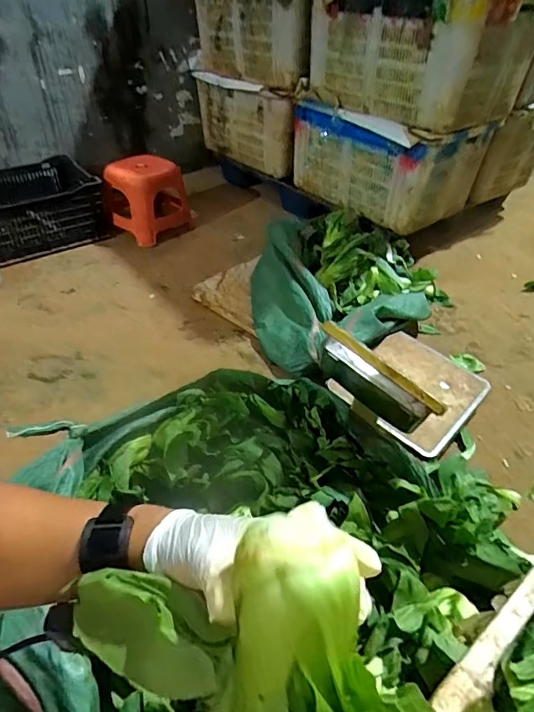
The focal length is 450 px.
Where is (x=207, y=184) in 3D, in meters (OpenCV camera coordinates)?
(-0.314, -0.897, 2.346)

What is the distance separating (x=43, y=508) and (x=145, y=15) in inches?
79.24

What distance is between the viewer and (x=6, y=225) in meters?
1.623

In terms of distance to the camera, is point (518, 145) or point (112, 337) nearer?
point (112, 337)

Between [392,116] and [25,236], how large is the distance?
135.8cm

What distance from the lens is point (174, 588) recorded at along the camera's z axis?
293 mm

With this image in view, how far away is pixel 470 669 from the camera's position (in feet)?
1.440

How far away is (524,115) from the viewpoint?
5.206 feet

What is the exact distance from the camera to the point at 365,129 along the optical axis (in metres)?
1.490

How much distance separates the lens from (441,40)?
1.213 metres

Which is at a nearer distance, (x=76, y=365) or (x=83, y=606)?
(x=83, y=606)

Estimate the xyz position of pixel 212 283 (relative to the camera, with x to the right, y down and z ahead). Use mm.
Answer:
(-192, -255, 1585)

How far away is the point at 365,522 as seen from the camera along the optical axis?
2.528 ft

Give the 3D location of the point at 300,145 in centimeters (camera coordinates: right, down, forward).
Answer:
(13.6, -84.4, 180.0)

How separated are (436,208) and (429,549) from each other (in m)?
1.219

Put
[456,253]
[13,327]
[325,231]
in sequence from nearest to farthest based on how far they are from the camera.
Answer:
[13,327], [325,231], [456,253]

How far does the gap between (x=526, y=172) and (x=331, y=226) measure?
0.934m

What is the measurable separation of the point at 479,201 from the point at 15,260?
1819 mm

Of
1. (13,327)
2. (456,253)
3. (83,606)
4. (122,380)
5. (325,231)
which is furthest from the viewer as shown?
(456,253)

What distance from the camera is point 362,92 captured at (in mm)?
1454

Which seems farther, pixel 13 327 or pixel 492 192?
pixel 492 192

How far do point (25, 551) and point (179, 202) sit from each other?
1.658 meters

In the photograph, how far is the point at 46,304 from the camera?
1.423m
